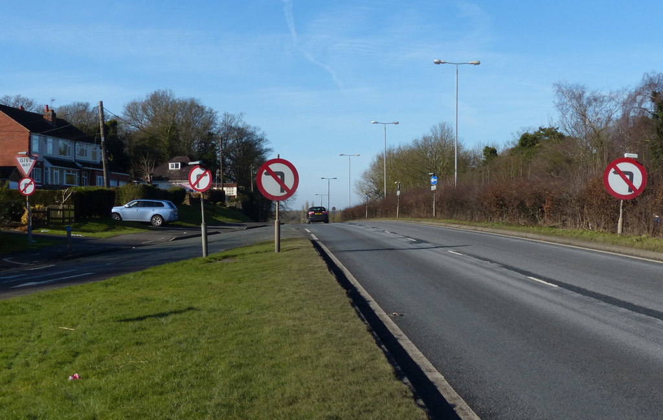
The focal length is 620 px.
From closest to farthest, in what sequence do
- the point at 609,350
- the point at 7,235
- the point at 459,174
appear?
the point at 609,350
the point at 7,235
the point at 459,174

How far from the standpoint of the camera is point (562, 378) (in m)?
5.66

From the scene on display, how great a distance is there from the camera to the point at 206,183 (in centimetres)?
1612

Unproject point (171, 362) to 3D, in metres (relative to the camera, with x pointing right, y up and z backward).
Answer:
(-1.46, -1.38, -5.61)

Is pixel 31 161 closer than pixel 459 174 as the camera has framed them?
Yes

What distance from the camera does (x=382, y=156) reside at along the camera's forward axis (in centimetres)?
7812

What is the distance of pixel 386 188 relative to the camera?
73312mm

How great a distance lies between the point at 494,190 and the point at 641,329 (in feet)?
83.3

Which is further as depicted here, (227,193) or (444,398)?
(227,193)

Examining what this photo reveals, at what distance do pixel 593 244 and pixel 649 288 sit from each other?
26.7 ft

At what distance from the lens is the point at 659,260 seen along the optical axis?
1455 cm

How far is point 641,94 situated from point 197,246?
31569 millimetres

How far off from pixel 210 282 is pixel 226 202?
6648 centimetres

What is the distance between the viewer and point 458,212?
40.3 m

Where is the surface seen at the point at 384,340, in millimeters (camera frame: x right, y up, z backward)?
(610, -1489, -7043)

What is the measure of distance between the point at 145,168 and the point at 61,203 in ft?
142

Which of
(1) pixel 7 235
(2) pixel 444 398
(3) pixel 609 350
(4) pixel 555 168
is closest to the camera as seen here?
(2) pixel 444 398

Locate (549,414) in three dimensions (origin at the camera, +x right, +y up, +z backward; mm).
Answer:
(1678, -1574, -4754)

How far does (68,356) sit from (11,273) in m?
11.8

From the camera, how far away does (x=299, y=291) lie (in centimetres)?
963

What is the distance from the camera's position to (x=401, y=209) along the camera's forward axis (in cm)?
5684

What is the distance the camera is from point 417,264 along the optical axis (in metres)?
15.0

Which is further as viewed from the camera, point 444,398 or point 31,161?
point 31,161
